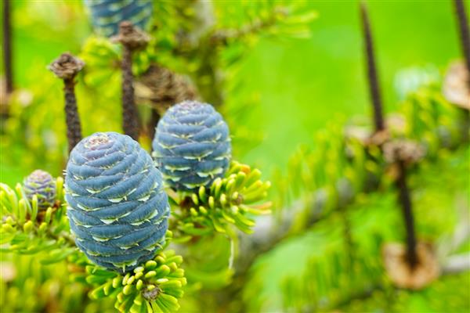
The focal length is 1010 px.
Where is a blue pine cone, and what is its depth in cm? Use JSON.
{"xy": [115, 201], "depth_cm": 37.4}
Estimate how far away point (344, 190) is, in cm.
54.4
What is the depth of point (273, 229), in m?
0.533
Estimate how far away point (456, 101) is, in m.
0.527
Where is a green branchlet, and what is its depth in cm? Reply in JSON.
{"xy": [222, 204], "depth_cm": 41.7}
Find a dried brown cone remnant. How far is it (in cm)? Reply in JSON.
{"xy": [130, 46], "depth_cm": 42.4}
